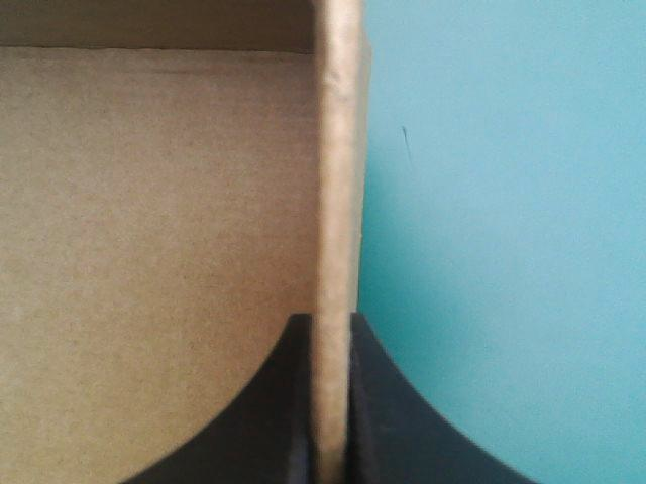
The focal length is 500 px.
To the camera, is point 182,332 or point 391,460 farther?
point 182,332

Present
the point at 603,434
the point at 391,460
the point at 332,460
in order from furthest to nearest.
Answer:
the point at 603,434 > the point at 332,460 > the point at 391,460

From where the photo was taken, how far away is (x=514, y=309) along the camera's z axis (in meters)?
0.227

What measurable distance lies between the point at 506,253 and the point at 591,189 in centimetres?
4.6

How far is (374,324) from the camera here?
23.5 cm

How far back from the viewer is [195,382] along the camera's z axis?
0.180m

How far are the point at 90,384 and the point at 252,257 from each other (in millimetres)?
77

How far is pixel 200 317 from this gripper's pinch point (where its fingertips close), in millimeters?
70

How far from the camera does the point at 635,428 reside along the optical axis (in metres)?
0.221

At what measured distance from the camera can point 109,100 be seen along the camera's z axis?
171mm

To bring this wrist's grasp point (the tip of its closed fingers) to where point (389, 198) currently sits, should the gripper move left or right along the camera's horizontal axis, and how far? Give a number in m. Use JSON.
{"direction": "right", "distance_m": 0.030}

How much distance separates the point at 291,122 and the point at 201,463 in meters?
0.123

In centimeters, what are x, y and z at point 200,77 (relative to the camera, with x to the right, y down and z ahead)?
(-4.1, -4.7, 16.7)

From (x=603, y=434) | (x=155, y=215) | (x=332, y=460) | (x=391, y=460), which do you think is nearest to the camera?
(x=391, y=460)

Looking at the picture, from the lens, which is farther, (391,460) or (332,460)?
(332,460)

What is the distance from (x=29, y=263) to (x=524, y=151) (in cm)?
20.6

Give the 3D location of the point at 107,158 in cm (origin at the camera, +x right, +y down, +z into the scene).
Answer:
(-7.4, -2.1, 17.3)

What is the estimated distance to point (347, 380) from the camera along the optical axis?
0.089 m

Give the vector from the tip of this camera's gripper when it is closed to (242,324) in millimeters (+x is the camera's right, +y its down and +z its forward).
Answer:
(-29, 5, 53)

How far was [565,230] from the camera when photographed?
0.224 m

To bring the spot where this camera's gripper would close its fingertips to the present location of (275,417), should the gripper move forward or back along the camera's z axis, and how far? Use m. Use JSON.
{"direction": "back", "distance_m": 0.047}

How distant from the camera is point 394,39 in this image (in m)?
0.231

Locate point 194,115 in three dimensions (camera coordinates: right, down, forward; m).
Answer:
(-0.043, -0.035, 0.169)

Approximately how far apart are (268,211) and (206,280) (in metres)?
0.033

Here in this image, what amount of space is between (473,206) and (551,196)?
0.110 feet

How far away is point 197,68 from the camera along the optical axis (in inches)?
6.58

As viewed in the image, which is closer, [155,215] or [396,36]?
[155,215]
